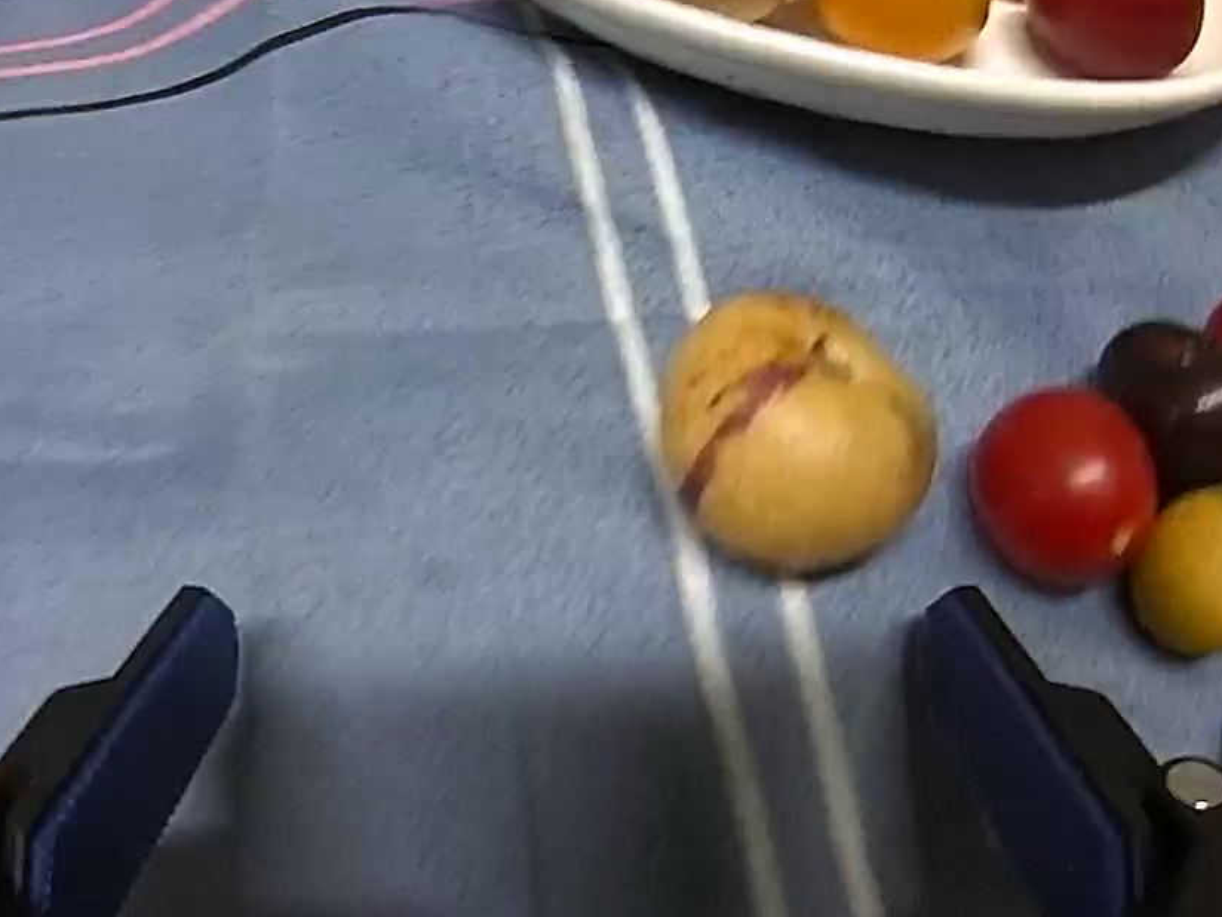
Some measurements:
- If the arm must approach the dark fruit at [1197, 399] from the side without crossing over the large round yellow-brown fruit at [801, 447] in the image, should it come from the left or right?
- Right.
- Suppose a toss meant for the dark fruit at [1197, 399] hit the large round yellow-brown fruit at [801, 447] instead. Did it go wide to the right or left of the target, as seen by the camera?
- Left.
